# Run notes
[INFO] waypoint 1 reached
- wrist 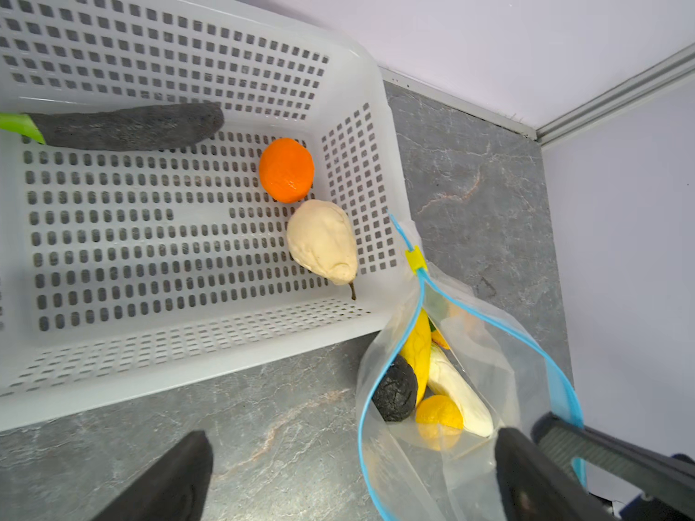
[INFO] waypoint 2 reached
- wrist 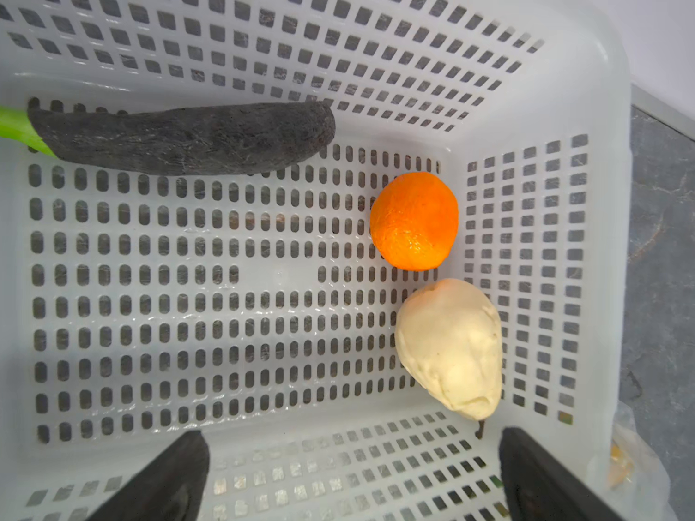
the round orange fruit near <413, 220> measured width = 5.7 cm
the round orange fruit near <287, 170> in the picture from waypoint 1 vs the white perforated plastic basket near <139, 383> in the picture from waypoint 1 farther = the round orange fruit
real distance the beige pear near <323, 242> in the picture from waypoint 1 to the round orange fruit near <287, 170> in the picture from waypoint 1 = 8.1 cm
